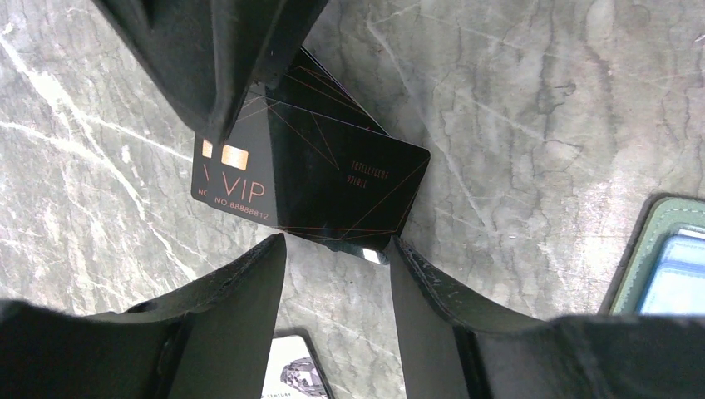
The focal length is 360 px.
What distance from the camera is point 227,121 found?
97 millimetres

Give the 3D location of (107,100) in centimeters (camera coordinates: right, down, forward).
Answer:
(-11.8, -4.9, 17.2)

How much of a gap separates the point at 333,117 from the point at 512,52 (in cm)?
6.8

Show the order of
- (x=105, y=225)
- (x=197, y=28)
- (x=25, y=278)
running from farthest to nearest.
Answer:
(x=25, y=278), (x=105, y=225), (x=197, y=28)

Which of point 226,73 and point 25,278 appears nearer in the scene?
point 226,73

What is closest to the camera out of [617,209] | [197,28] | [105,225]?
[197,28]

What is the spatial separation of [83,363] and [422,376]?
0.06 m

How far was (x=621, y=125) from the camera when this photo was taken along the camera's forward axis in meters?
0.12

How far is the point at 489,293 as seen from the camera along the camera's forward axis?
0.485 feet

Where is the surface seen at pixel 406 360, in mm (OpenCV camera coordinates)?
(16, 46, 103)

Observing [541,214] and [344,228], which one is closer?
[541,214]

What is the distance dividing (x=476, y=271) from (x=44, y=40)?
229 mm

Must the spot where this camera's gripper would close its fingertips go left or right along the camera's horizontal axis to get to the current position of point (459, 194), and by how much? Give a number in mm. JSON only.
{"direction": "right", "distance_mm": 48}

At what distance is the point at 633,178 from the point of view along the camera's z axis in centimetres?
12.3

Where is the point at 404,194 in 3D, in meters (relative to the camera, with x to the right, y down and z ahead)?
(0.021, -0.003, 0.144)

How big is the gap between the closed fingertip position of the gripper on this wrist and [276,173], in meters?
0.04

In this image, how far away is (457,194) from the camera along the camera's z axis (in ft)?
0.46

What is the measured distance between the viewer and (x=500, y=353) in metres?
0.05

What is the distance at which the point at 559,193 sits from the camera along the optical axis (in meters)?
0.13

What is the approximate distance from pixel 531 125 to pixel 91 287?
246mm

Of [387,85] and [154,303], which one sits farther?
[387,85]

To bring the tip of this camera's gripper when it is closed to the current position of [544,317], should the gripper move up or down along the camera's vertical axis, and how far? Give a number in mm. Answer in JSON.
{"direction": "down", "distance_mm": 29}

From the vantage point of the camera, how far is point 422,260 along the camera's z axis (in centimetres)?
11.2

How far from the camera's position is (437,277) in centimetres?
9.8

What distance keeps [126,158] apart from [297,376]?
0.458ft

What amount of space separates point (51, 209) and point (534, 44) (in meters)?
0.25

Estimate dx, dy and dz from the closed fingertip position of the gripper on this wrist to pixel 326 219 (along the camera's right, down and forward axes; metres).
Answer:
(-0.005, -0.010, 0.006)
